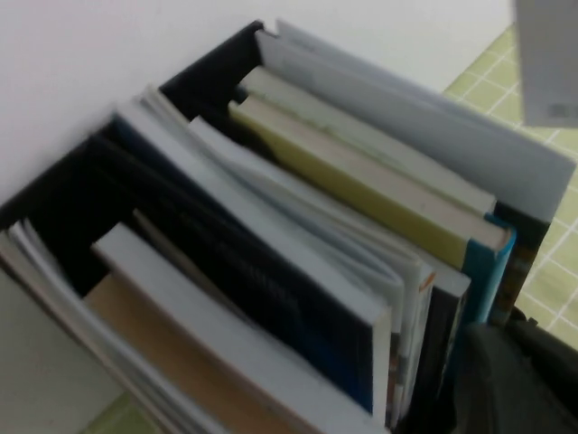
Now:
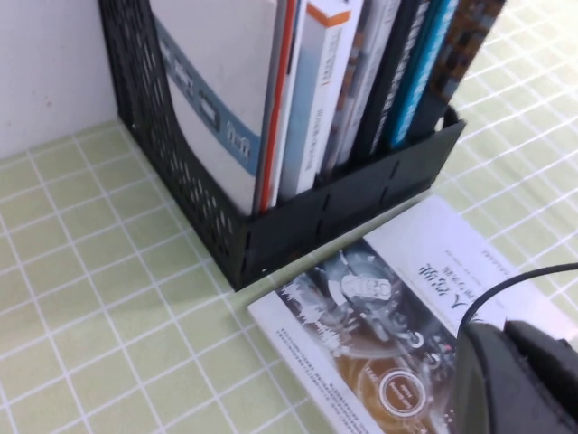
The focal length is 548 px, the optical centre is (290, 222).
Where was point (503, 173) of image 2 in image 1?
out of view
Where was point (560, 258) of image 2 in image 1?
out of view
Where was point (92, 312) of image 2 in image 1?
out of view
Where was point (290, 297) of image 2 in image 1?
out of view
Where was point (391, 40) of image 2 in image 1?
[429, 332]
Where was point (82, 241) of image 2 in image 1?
out of view
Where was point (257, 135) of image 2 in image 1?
out of view
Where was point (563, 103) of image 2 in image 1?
out of view
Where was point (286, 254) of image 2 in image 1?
out of view
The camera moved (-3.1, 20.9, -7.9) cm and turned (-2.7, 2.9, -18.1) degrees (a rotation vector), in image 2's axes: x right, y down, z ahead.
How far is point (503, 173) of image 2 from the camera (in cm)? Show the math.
In image 1: out of view, so can't triangulate
Depth by eye ≈ 64.4 cm
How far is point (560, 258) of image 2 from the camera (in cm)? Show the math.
In image 1: out of view, so can't triangulate
Depth by eye ≈ 57.9 cm
